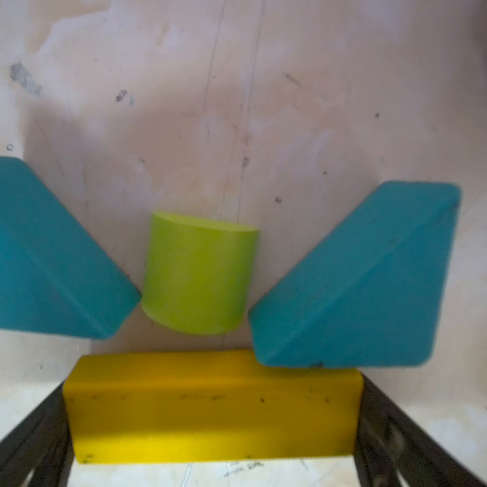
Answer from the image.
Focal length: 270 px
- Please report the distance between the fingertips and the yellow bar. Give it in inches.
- Roughly 0.5 inches.
